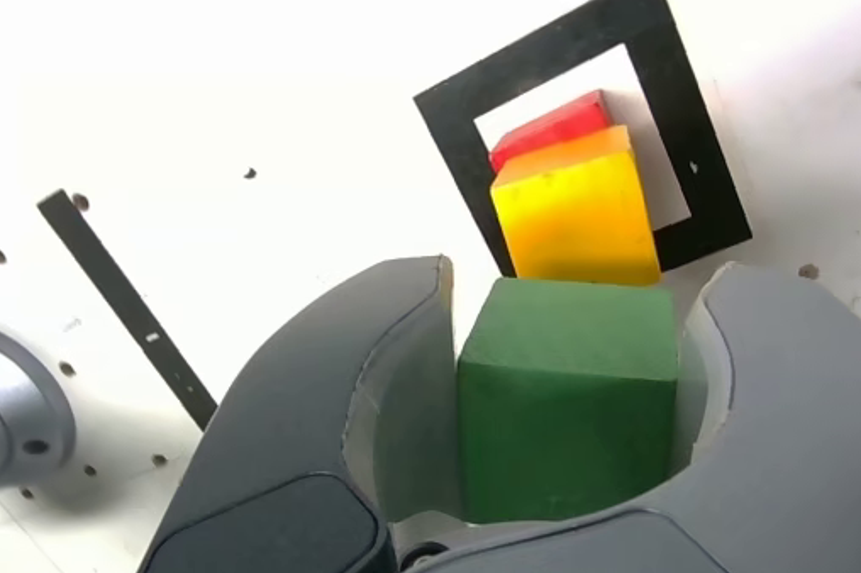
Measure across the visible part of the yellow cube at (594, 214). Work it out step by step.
Actual size ≈ 4.0 cm
Endpoints: (505, 236), (645, 202)
Size in pixels = √((645 − 505)² + (236 − 202)²) = 144 px
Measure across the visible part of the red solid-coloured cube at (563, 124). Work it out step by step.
Actual size ≈ 4.0 cm
Endpoints: (490, 155), (606, 107)
Size in pixels = √((606 − 490)² + (155 − 107)²) = 126 px
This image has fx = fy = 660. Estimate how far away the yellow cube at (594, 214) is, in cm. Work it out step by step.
Distance from the camera = focal length × actual size ÷ size in pixels = 660 × 4.0 ÷ 144 = 18.3 cm
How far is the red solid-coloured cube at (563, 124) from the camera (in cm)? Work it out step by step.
Distance from the camera = focal length × actual size ÷ size in pixels = 660 × 4.0 ÷ 126 = 21.0 cm
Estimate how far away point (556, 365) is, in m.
0.119
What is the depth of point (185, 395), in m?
0.349
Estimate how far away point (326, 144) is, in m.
0.274
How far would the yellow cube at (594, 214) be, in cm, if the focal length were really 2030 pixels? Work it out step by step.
Distance from the camera = focal length × actual size ÷ size in pixels = 2030 × 4.0 ÷ 144 = 56.4 cm
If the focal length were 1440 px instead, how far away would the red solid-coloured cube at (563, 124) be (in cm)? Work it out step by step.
Distance from the camera = focal length × actual size ÷ size in pixels = 1440 × 4.0 ÷ 126 = 45.7 cm
